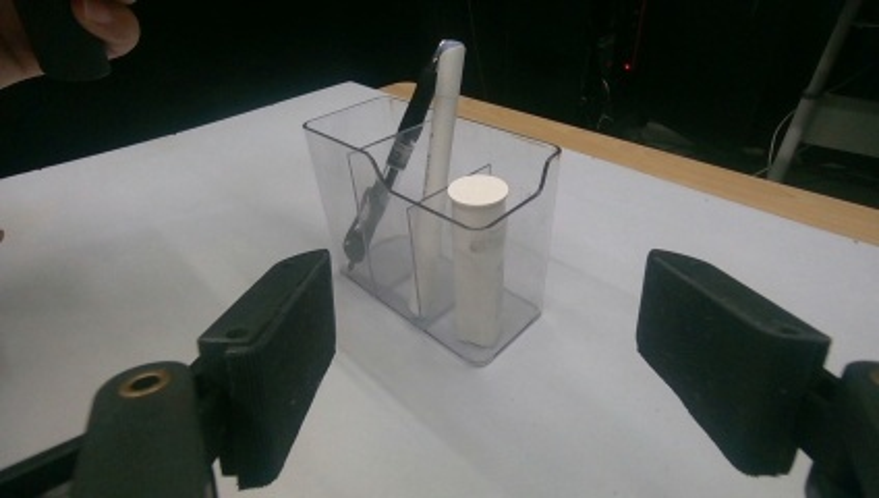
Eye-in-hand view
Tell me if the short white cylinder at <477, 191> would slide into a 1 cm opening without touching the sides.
No.
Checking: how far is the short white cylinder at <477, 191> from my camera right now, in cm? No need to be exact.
19 cm.
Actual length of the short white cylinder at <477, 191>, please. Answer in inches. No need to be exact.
3 in.
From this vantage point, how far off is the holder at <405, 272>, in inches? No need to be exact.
9 in.
